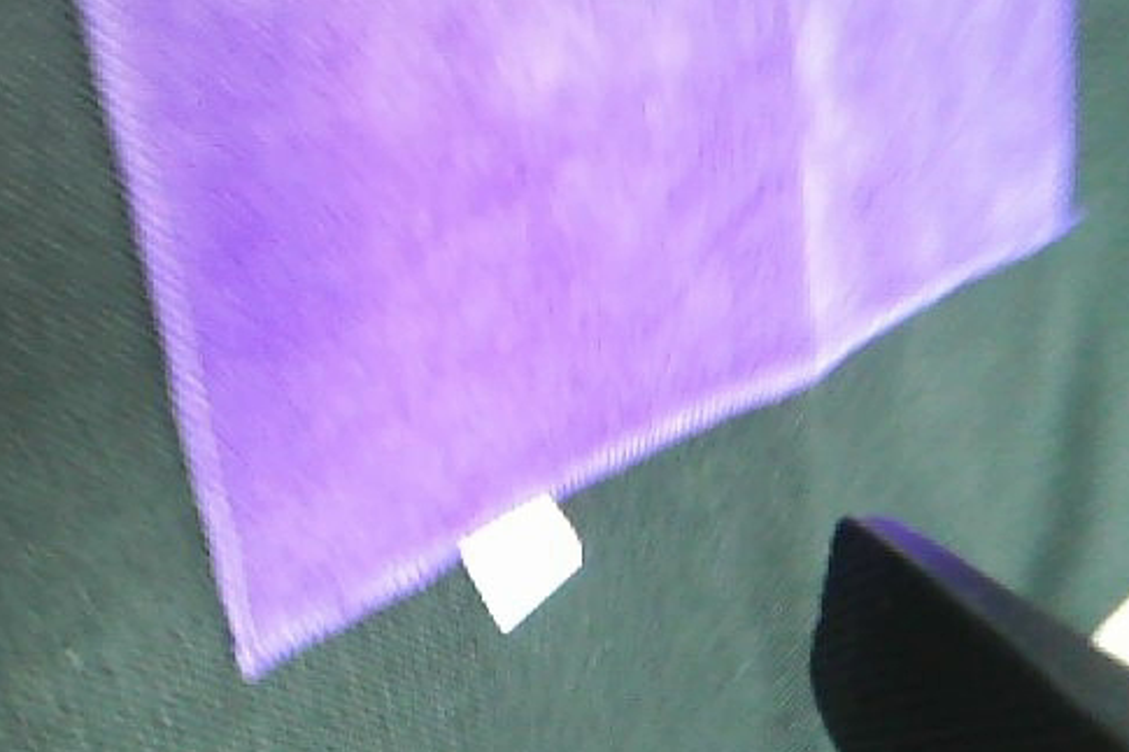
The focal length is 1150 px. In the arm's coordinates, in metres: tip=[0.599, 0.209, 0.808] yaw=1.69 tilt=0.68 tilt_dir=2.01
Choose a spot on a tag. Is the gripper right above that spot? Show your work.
Tag: at (522, 552)
Going straight down, the gripper lands at: (89, 436)
Error right in the picture ≈ 0.100 m
Error up in the picture ≈ -0.043 m
Picture right, in the arm's axes = (cos(yaw), sin(yaw)) = (cos(1.69), sin(1.69)) = (-0.119, 0.993)
Picture up, in the arm's axes = (-sin(yaw), cos(yaw)) = (-0.993, -0.119)
Move = error right × picture right + error up × picture up = 0.100 × (-0.119, 0.993) + (-0.043) × (-0.993, -0.119) = (0.031, 0.104) m
Goal = tip + move = (0.599, 0.209) + (0.031, 0.104) = (0.630, 0.313) m
Distance to move = √(0.031² + 0.104²) = 0.109 m
Lined up (within 0.02 m)? 0.109 ≥ 0.02, so no
